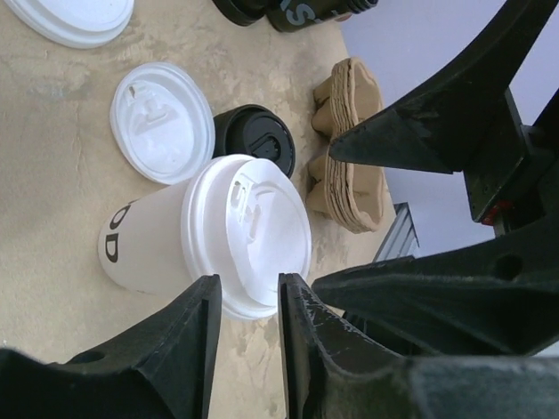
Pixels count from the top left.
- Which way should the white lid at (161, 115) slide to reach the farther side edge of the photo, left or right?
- right
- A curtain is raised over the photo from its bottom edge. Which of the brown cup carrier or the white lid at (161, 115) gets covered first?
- the brown cup carrier
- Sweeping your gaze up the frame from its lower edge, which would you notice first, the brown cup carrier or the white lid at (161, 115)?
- the brown cup carrier
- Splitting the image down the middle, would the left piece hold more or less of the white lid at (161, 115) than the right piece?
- more
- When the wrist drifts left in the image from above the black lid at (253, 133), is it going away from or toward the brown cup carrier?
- away from
